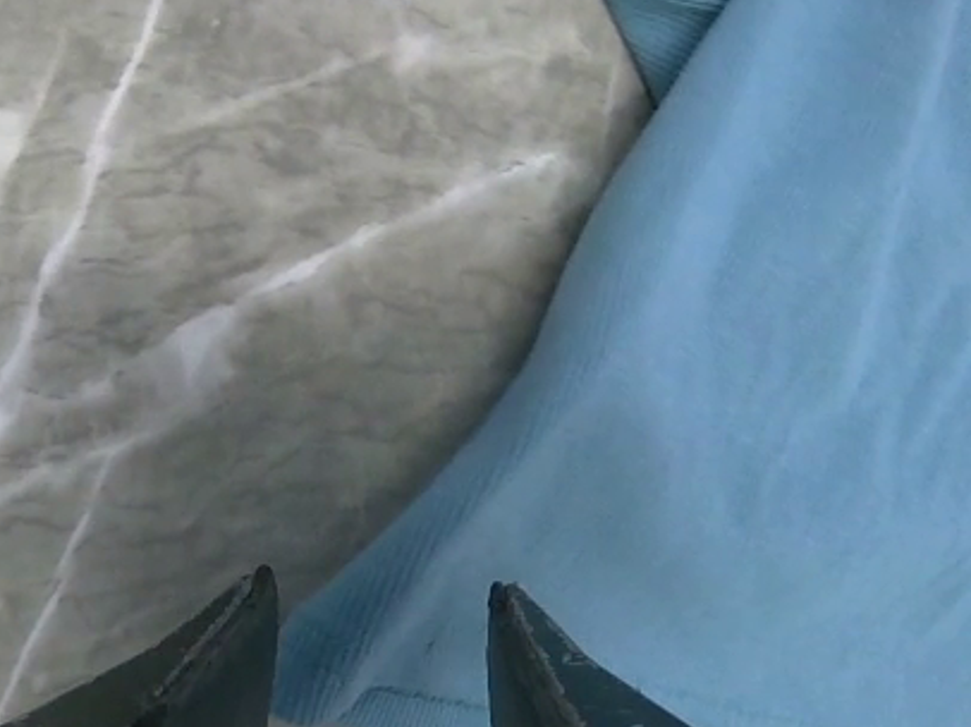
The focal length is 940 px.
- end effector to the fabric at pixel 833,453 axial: 6.5 cm
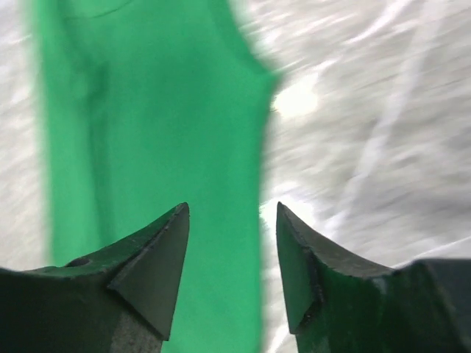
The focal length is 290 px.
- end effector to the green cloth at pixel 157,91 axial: 13.2 cm
